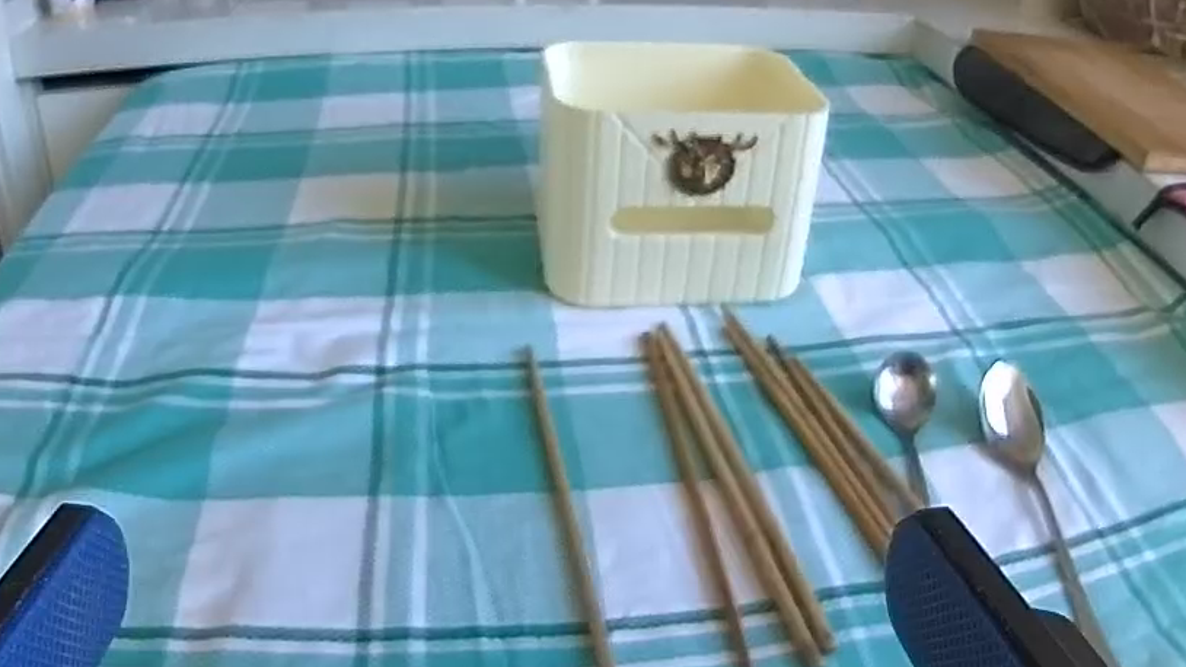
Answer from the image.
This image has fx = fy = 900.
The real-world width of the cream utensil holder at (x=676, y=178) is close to 6.2 in.
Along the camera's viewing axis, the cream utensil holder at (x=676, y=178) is 18.9 in out.
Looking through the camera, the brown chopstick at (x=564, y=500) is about 15.3 in away.
